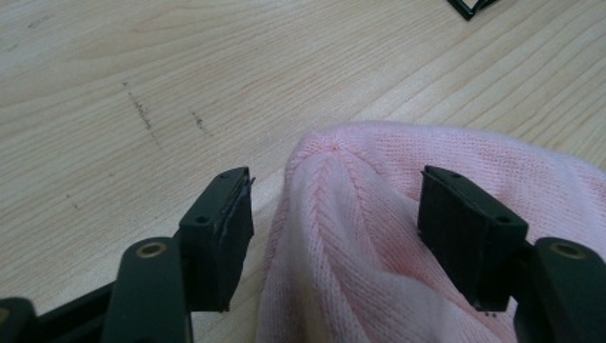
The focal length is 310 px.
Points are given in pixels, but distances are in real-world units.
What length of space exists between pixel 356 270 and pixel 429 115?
108mm

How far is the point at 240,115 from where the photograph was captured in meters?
0.15

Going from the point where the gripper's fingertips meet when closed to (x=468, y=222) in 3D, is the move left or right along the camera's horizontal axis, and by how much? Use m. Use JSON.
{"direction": "right", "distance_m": 0.031}

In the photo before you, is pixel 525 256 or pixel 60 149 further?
pixel 60 149

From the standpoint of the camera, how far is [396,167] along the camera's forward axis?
126mm

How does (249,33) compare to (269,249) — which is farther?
(249,33)

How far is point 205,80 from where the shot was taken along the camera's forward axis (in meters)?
0.15

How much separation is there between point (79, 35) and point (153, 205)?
0.10 metres

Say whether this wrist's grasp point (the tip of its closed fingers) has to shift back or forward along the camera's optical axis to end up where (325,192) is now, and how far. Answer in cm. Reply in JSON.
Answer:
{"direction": "back", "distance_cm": 1.8}

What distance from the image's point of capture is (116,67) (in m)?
0.15

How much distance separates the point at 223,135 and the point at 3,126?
99mm

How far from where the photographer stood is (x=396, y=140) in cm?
12.8

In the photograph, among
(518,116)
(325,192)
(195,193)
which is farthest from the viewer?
(518,116)

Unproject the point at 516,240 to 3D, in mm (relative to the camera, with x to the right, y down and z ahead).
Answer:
(47, 15, 67)

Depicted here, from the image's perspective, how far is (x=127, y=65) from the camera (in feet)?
0.51

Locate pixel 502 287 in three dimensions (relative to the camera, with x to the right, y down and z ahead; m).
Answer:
(0.046, 0.027, 0.071)

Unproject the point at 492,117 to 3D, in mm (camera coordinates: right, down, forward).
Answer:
(99, -28, 162)

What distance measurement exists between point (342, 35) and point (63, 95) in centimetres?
14.3

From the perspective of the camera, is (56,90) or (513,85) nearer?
(56,90)

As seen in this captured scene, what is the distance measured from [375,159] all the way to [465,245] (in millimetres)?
53

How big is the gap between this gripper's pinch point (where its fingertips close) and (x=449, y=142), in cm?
5.5

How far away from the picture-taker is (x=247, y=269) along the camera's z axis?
0.402ft

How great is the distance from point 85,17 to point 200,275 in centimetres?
16.5

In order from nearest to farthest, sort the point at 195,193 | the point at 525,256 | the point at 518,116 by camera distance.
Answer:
1. the point at 525,256
2. the point at 195,193
3. the point at 518,116

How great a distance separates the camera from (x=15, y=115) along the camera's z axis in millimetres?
142

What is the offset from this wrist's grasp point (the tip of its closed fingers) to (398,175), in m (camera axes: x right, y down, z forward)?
(0.029, -0.006, 0.012)

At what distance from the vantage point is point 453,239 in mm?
82
